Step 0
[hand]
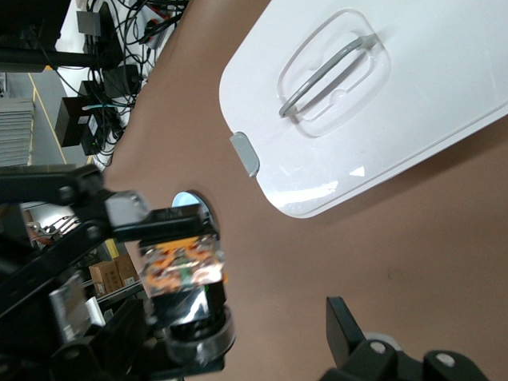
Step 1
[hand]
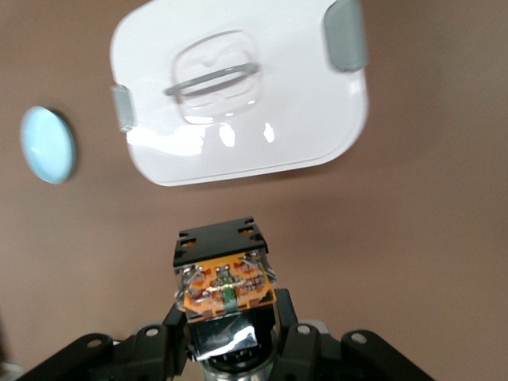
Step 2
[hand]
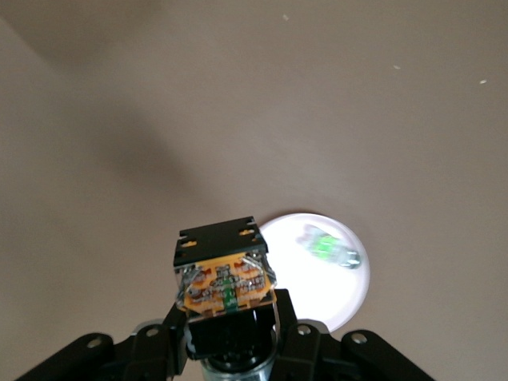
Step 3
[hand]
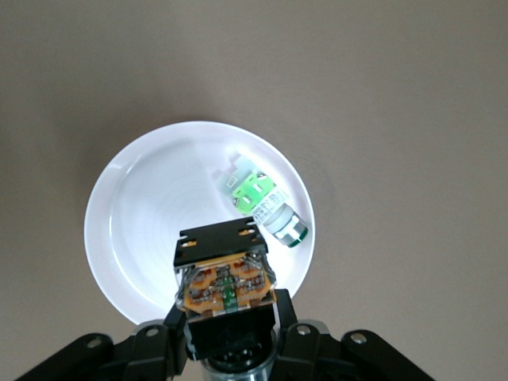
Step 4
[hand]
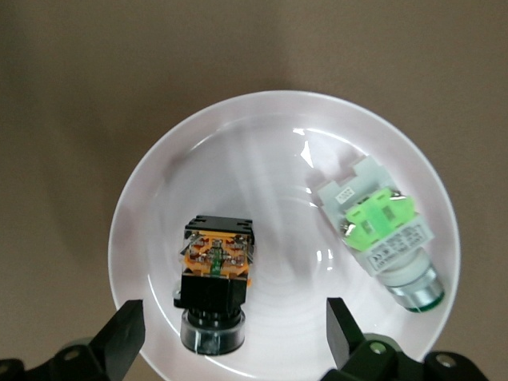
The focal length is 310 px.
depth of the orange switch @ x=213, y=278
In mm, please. ~150 millimeters
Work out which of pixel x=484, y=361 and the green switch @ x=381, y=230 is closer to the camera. the green switch @ x=381, y=230
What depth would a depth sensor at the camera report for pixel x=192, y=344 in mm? ~154 millimeters
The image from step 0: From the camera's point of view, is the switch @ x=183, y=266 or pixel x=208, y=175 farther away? pixel x=208, y=175
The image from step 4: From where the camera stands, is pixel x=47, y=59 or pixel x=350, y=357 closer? pixel x=350, y=357
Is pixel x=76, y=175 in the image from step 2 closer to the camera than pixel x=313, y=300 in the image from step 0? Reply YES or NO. YES
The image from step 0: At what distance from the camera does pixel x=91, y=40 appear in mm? ~944 millimeters
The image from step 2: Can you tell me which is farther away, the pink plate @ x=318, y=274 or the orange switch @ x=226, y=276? the pink plate
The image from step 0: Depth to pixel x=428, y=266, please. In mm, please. ~441 millimeters
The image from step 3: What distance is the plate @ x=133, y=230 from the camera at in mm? ~259 millimeters
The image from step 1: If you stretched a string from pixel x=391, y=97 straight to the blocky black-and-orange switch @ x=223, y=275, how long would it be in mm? ~398 millimeters
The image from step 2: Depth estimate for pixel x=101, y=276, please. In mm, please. ~430 millimeters
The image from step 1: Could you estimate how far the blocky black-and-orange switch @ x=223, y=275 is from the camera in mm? ~120 millimeters
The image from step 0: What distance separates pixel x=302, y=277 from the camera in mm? ~615 millimeters
